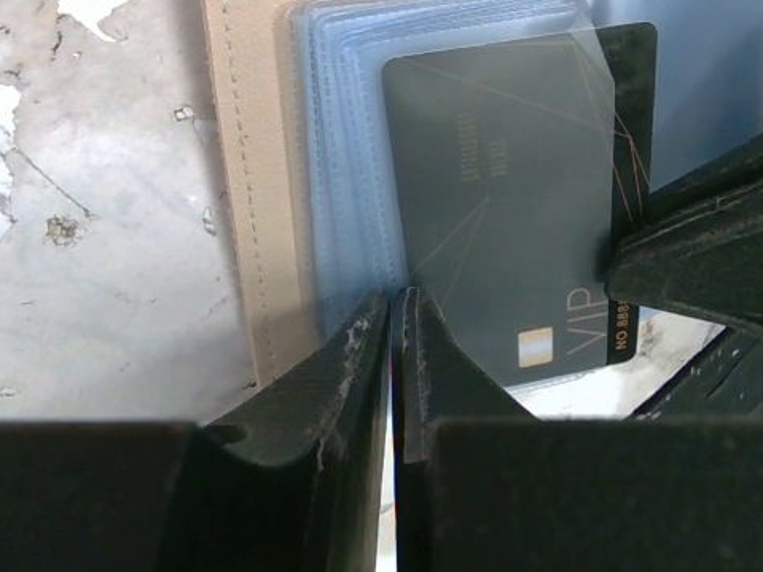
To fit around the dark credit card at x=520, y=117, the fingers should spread 0.055 metres.
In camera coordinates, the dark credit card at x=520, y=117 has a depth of 0.140 metres.
